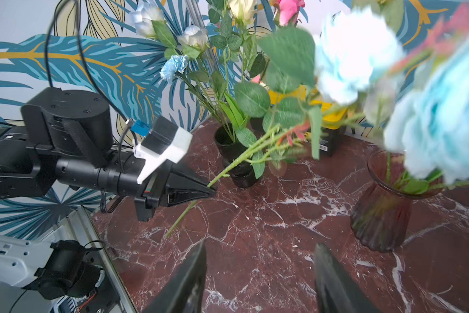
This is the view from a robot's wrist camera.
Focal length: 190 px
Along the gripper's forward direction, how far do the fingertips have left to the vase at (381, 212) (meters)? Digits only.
0.189
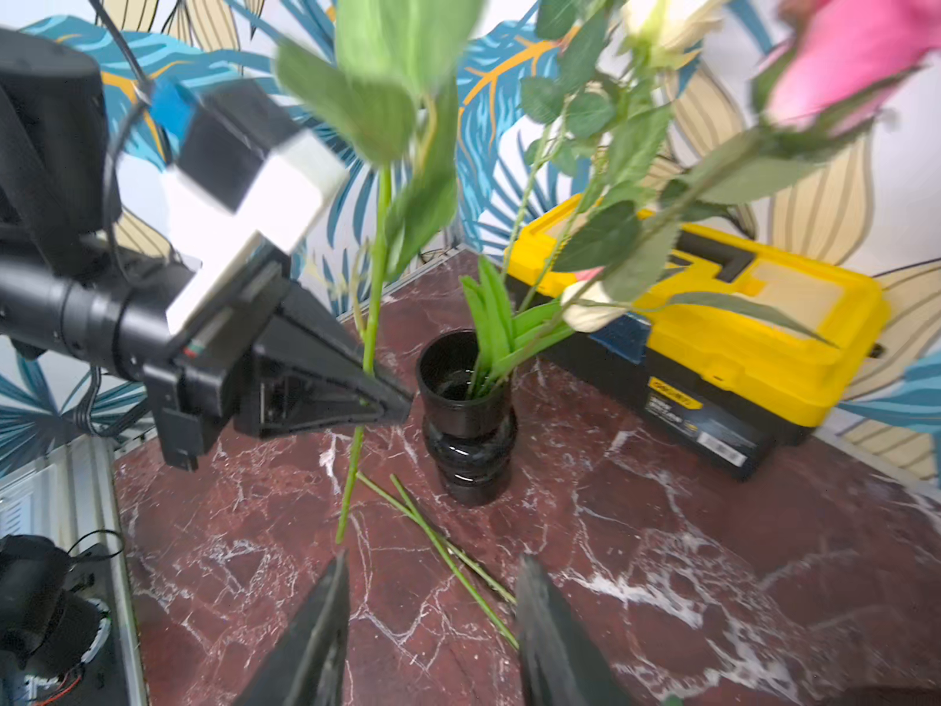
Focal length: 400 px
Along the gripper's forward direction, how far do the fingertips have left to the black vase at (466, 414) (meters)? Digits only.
0.228
